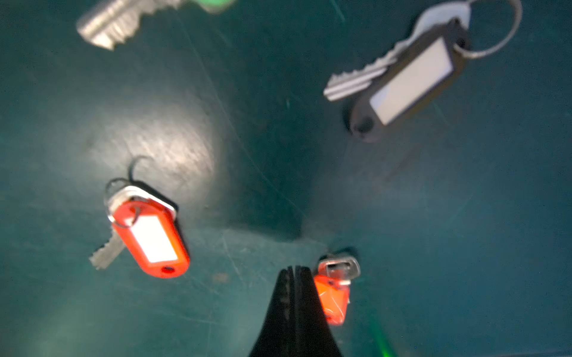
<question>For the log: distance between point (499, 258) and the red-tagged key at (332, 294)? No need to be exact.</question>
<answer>around 5 inches</answer>
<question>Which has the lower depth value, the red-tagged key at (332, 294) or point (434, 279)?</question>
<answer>the red-tagged key at (332, 294)</answer>
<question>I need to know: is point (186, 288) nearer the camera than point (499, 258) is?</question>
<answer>yes</answer>
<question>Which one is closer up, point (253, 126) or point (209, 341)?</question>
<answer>point (253, 126)</answer>
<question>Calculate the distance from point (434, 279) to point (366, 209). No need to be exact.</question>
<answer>around 4 inches</answer>
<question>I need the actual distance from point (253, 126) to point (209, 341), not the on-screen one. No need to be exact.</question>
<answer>around 6 inches</answer>
